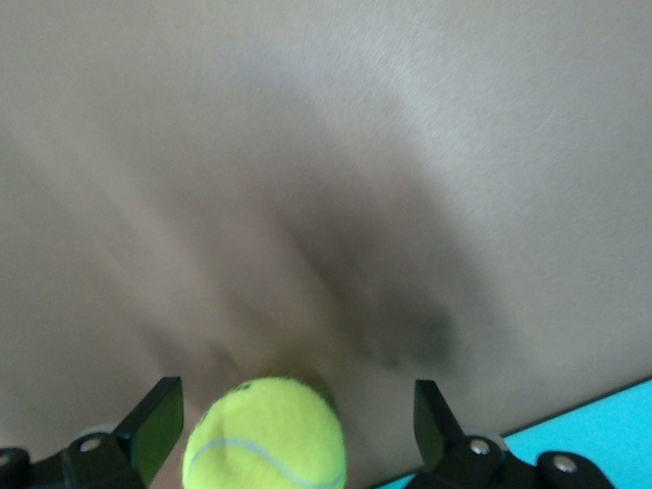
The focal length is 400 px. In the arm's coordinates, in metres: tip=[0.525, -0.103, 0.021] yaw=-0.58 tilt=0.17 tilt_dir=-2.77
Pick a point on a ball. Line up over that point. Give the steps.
Ball: at (270, 435)
Spot straight below the gripper: (302, 389)
Offset right in the picture ≈ -0.008 m
Offset up in the picture ≈ -0.002 m
Picture right, in the arm's axes = (cos(yaw), sin(yaw)) = (cos(-0.58), sin(-0.58)) = (0.836, -0.548)
Picture up, in the arm's axes = (-sin(yaw), cos(yaw)) = (0.548, 0.836)
Move = offset right * picture right + offset up * picture up = -0.008 * (0.836, -0.548) + (-0.002) * (0.548, 0.836) = (-0.008, 0.003) m
Target = tip + move = (0.525, -0.103) + (-0.008, 0.003) = (0.517, -0.100) m
Distance to move = sqrt((-0.008)^2 + 0.003^2) = 0.009 m
Lined up before moving (within 0.02 m)? 0.009 < 0.02, so yes
